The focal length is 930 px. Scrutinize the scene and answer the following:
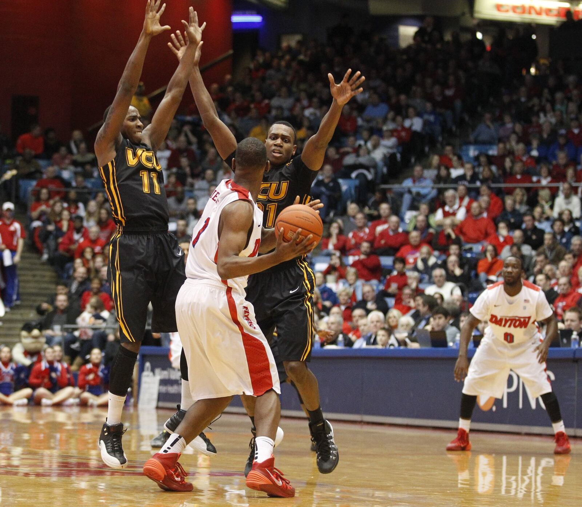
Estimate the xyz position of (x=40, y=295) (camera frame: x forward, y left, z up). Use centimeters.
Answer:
(1981, 537, -90)

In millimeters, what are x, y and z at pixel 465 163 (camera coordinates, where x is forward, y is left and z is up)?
(17266, -3261, 1676)

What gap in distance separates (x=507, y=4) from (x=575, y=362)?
15550mm

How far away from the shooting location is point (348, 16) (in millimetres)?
26891

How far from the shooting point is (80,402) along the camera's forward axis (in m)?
15.7

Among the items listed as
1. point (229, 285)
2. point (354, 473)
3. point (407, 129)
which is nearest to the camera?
point (229, 285)

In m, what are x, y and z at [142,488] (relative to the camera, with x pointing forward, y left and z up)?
(5.57, 0.90, -1.41)

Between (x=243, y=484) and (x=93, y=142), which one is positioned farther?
(x=93, y=142)

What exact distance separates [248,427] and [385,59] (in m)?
14.7

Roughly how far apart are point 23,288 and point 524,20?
47.2ft

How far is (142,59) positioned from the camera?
6230 mm

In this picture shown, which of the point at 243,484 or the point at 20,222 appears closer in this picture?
the point at 243,484

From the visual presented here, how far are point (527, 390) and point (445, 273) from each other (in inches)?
194

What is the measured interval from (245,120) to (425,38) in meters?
5.24

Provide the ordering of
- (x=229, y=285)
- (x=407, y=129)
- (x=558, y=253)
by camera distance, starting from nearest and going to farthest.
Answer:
1. (x=229, y=285)
2. (x=558, y=253)
3. (x=407, y=129)

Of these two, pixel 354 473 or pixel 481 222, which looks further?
pixel 481 222

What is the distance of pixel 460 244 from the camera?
1522 centimetres

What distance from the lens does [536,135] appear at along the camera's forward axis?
17938mm

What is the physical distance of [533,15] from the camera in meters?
23.8

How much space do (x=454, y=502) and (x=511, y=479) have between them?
142cm

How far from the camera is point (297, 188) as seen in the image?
6844mm

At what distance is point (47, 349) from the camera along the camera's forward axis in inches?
617

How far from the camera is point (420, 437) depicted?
1022 centimetres
